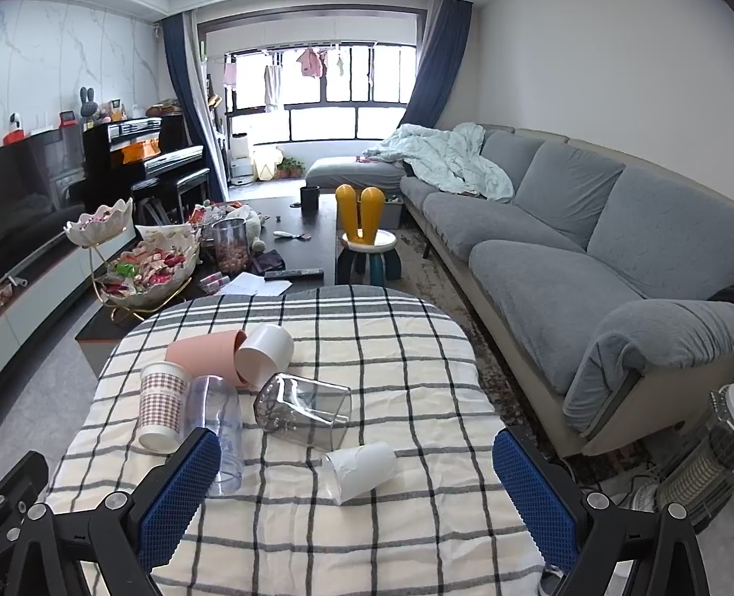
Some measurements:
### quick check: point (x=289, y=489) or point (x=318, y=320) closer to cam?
Point (x=289, y=489).

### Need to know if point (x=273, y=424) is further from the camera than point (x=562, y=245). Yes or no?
No.

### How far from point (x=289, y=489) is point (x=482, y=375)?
97.9 cm.

